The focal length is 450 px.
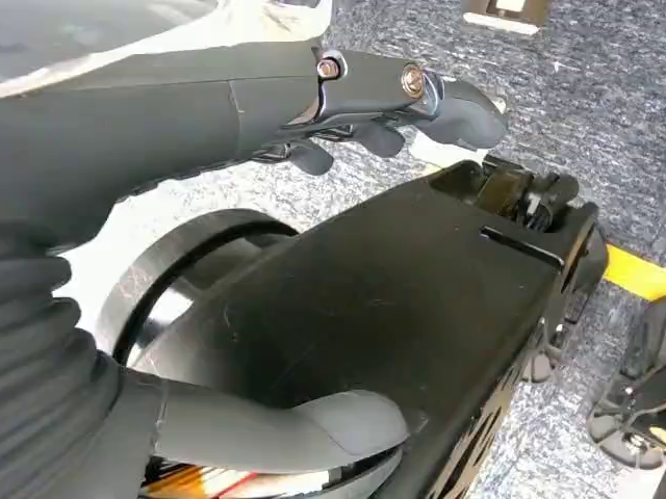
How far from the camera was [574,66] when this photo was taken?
0.19 meters

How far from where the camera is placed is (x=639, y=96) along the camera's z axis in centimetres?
17.3

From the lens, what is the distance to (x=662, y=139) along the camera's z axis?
0.552ft

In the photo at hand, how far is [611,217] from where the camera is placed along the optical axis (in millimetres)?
179

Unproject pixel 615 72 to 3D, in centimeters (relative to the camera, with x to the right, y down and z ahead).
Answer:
(11.8, -7.4, 17.8)

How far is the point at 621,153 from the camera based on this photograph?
6.98 inches

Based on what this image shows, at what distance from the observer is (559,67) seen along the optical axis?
0.19m

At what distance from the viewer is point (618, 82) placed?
0.18m

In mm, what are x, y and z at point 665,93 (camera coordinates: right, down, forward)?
(131, -62, 167)

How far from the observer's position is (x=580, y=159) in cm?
18.7

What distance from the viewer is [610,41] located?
179 mm
